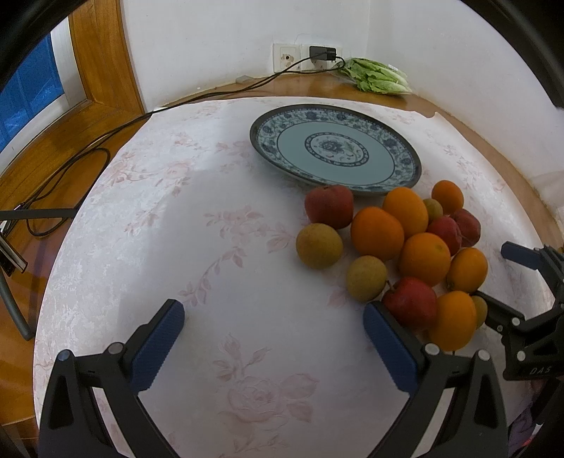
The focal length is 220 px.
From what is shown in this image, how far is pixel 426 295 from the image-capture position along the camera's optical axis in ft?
0.283

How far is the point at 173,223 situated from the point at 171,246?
0.021 m

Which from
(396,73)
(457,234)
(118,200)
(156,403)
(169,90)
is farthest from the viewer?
(396,73)

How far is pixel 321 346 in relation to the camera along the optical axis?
0.334ft

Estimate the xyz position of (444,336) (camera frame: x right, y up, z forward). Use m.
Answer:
(0.097, -0.054, 0.085)

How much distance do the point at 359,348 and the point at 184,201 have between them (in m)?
0.160

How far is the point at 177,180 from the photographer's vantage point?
0.585 ft

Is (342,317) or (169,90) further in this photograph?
(169,90)

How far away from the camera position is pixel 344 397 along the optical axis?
0.279 ft

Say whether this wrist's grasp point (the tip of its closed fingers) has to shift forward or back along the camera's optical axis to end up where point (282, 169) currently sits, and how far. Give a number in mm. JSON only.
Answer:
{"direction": "forward", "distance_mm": 21}

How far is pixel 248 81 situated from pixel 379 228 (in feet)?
1.565

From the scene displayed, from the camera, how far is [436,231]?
11.7 cm

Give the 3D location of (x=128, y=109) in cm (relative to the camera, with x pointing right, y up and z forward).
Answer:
(-28.2, 25.6, 29.2)

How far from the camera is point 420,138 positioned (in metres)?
0.246

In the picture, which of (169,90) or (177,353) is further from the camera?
(169,90)

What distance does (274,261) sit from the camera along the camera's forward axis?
130 mm

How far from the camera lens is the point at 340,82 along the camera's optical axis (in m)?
0.418

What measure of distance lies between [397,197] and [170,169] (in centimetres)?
20.1

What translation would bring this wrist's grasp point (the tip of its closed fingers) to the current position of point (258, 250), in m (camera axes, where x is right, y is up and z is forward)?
(-0.009, 0.029, 0.005)

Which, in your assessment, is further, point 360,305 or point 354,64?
point 354,64

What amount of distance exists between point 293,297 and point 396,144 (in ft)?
0.688

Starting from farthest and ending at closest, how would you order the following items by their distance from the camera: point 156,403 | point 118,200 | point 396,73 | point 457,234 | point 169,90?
point 396,73 > point 169,90 > point 118,200 > point 457,234 > point 156,403

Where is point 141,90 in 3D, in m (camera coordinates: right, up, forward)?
(-0.261, 0.299, 0.291)

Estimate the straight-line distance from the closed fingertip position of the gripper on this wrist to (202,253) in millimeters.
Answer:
52

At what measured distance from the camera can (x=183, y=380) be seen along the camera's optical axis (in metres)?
0.090

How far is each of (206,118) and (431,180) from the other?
303 millimetres

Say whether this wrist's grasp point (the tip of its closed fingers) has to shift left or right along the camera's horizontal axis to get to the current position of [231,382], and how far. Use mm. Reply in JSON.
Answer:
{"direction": "left", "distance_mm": 21}
